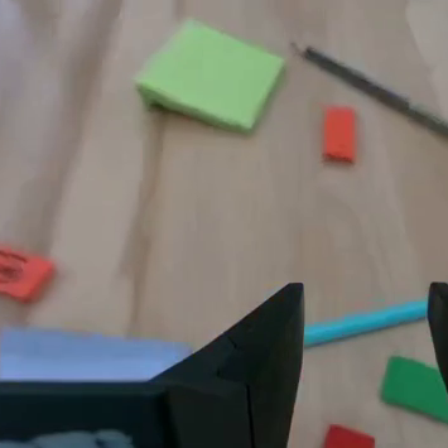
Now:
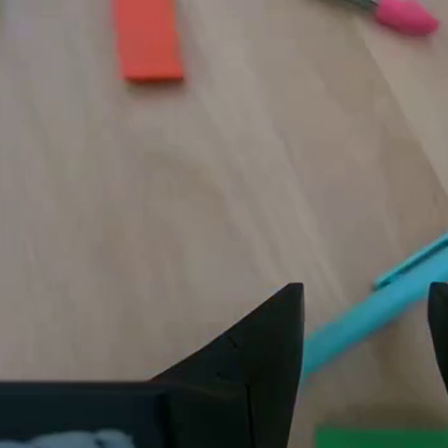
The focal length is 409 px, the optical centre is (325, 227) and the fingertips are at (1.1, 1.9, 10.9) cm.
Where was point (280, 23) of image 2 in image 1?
[414, 144]
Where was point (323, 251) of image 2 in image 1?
[414, 269]
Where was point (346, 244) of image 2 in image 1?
[428, 268]
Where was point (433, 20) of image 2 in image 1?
out of view
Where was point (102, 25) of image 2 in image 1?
[316, 128]
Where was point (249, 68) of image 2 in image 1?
[391, 164]
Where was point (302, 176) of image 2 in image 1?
[409, 227]
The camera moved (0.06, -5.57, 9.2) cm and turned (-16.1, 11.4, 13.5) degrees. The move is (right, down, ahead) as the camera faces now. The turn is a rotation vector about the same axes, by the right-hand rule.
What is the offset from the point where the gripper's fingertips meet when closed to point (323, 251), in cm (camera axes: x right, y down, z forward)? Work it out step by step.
Same point in image 1: (414, 269)
Lens distortion: small
Without the rotation = (414, 269) rotated by (16.1, -11.4, -13.5) degrees = (326, 142)
Disparity in y = 142 − 251 = -109 px
Pixels from centre = 142 − 227 = -85 px
Depth = (focal length × move down − pixels from centre × move ahead) ÷ disparity = (409 × (-5.57) − (-85) × 9.2) ÷ (-109) = (-2278.13 − (-782)) ÷ (-109) = -1496.13 ÷ (-109) = 13.7 cm
Right of the camera = (x − centre x) × depth ÷ focal length = (323 − 325) × 13.7 ÷ 409 = -0.1 cm
Down from the camera = (y − centre y) × depth ÷ focal length = (251 − 227) × 13.7 ÷ 409 = 0.8 cm
Offset = (right, down, depth) − fingertips = (-0.1, 0.8, 13.7) − (1.1, 1.9, 10.9) = (-1.2, -1.1, 2.8) cm
Is that point where the fingertips would close? no
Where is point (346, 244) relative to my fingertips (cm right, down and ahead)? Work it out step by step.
Same point in image 1: (428, 268)
Lens distortion: small
Without the rotation = (428, 268) rotated by (16.1, -11.4, -13.5) degrees = (339, 138)
Disparity in y = 138 − 244 = -106 px
Pixels from centre = 138 − 227 = -89 px
Depth = (focal length × move down − pixels from centre × move ahead) ÷ disparity = (409 × (-5.57) − (-89) × 9.2) ÷ (-106) = (-2278.13 − (-818.8)) ÷ (-106) = -1459.33 ÷ (-106) = 13.8 cm
Right of the camera = (x − centre x) × depth ÷ focal length = (346 − 325) × 13.8 ÷ 409 = 0.7 cm
Down from the camera = (y − centre y) × depth ÷ focal length = (244 − 227) × 13.8 ÷ 409 = 0.6 cm
Offset = (right, down, depth) − fingertips = (0.7, 0.6, 13.8) − (1.1, 1.9, 10.9) = (-0.4, -1.3, 2.9) cm
Is that point where the fingertips would close? no
